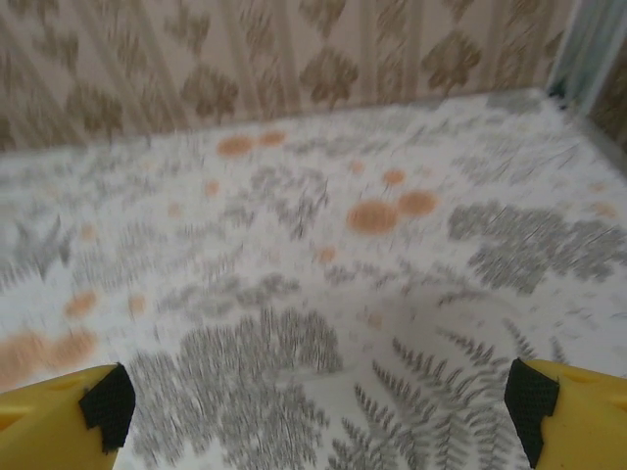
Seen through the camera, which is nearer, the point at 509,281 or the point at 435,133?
the point at 509,281

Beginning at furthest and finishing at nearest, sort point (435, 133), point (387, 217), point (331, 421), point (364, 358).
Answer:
point (435, 133), point (387, 217), point (364, 358), point (331, 421)

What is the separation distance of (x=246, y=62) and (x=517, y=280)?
1.149ft

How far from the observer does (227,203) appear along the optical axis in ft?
1.144

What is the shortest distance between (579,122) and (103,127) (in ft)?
1.769

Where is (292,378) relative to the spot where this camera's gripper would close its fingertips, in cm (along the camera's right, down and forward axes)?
(-1.6, 5.2, 14.0)

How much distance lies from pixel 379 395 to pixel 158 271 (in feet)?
0.630

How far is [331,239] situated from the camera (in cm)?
30.6

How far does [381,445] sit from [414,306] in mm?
89

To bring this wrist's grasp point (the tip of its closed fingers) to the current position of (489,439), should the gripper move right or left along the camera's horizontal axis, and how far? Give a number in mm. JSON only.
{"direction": "right", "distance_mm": 90}

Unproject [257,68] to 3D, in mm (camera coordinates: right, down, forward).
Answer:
(-67, -187, 428)

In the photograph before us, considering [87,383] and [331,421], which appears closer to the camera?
[87,383]

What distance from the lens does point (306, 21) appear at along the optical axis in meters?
0.395

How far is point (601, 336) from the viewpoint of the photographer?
0.753ft

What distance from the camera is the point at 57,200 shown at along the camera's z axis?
380mm

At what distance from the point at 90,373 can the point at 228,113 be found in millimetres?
427

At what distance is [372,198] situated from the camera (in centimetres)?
33.3

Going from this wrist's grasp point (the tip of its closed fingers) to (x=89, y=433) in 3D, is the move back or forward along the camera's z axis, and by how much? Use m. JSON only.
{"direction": "back", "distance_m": 0.017}

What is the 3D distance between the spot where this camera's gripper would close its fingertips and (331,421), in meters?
0.139

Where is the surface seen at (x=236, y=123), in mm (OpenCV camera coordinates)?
(-94, -131, 450)

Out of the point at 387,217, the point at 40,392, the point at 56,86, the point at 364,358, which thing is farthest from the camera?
the point at 56,86

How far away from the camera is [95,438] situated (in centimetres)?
7.9

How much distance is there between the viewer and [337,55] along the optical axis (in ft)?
1.388

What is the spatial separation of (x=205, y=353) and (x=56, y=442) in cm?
19.0

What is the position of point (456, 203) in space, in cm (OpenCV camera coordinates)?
(11.6, -2.6, 31.8)

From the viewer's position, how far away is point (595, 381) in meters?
0.076

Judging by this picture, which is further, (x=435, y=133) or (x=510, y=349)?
(x=435, y=133)
